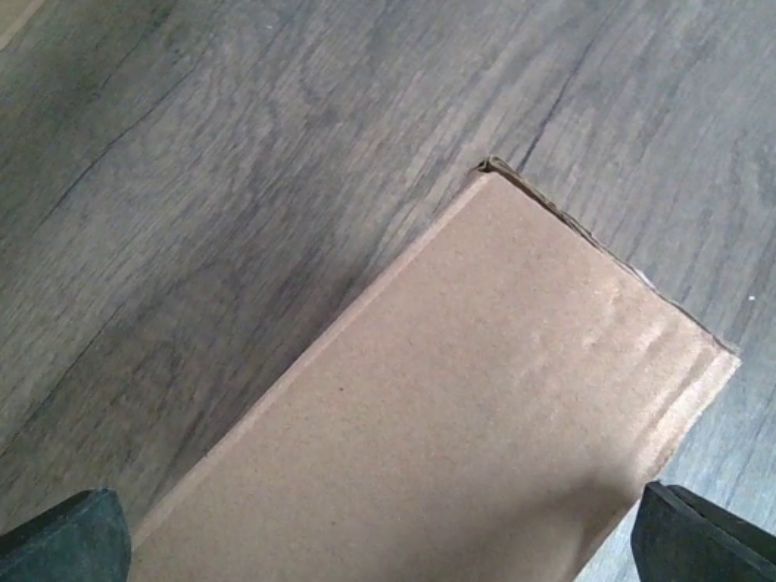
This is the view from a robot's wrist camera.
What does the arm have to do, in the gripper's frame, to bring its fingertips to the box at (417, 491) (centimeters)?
Right: 0.6 cm, then up: 0.2 cm, then forward: 0.5 cm.
